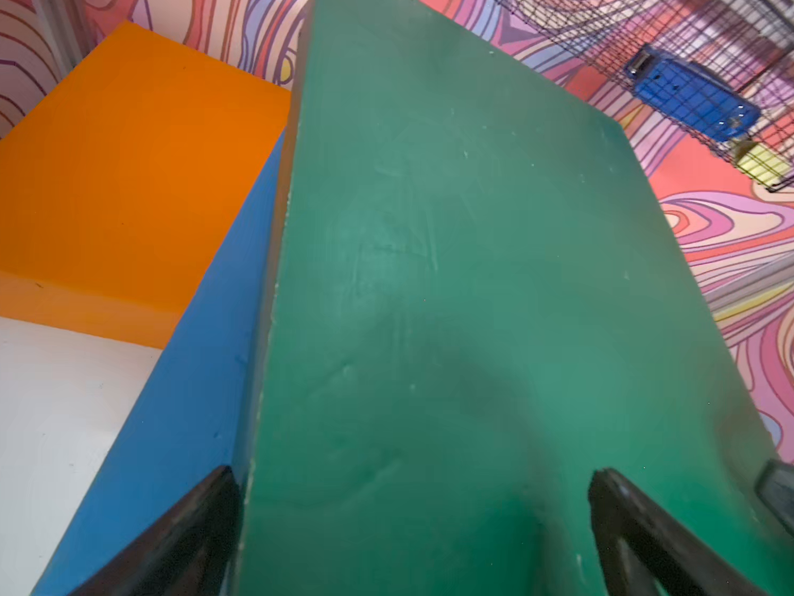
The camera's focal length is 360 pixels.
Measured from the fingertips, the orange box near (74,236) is 37 centimetres away.
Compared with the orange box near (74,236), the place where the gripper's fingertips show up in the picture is lower.
